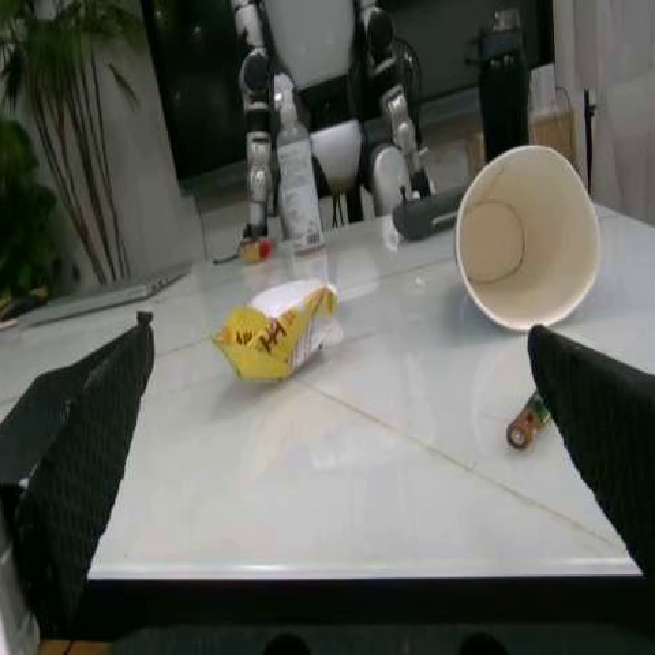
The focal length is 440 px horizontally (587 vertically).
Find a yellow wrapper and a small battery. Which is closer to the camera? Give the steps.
Yellow wrapper: pixel (264, 347), depth: about 31.5 cm
Small battery: pixel (534, 416), depth: about 20.2 cm
Compare the depths: 20.2 < 31.5
Answer: small battery
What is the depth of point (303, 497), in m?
0.218
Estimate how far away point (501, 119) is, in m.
0.730
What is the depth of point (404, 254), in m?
0.573
